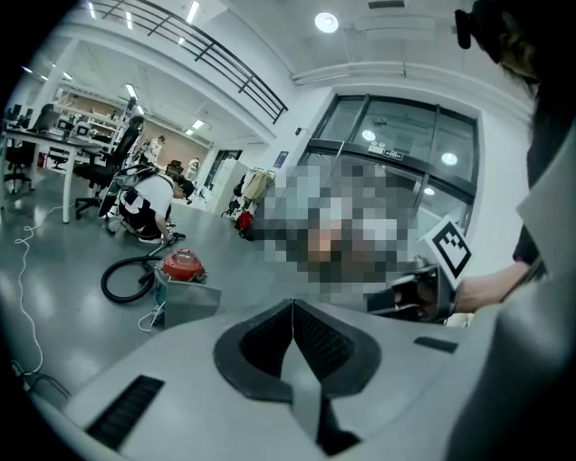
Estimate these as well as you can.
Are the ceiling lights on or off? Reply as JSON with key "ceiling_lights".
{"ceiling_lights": "on"}
The point near (187, 298) from the vacuum near (181, 265), distance? No need to be exact.
I get 18 centimetres.
Depth check: which is nearer the camera, pixel (255, 230) or the vacuum near (181, 265)?
The vacuum near (181, 265) is closer.
Please report the distance between the lens and the point near (187, 298). No need to be exact.
I'd say 56 centimetres.
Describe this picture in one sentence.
A fisheye view of a bright indoor workspace with black gripper jaws in front, a red machine with a black hose on the floor, desks on the left, and a pixelated patch near large windows.
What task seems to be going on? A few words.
Possibly cleaning the floor
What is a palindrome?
A palindrome is a word or phrase that reads the same forwards and backwards, such as "level".
